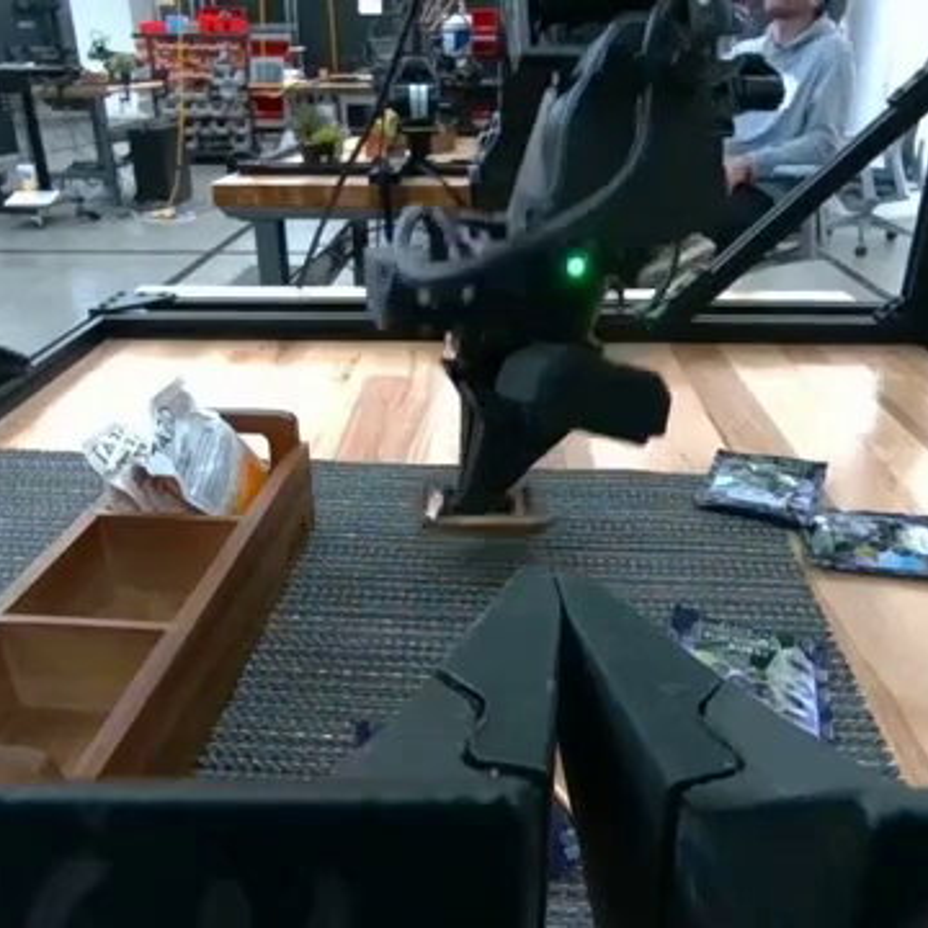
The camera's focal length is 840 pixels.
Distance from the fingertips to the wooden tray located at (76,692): 265 mm.
